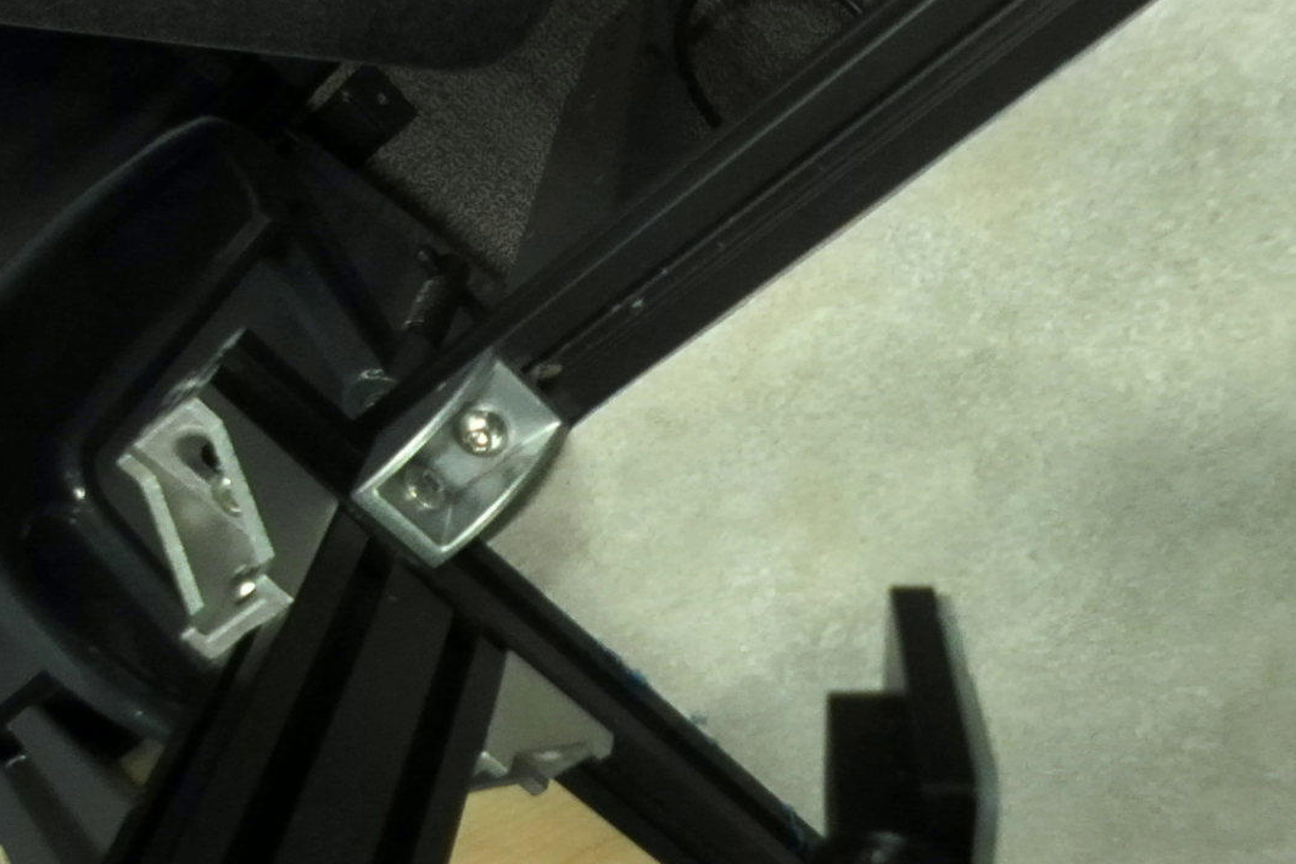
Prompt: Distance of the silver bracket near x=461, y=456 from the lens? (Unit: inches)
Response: 8.9

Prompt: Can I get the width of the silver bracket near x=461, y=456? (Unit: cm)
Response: 2.3

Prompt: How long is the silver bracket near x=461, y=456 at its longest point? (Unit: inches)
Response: 1.4

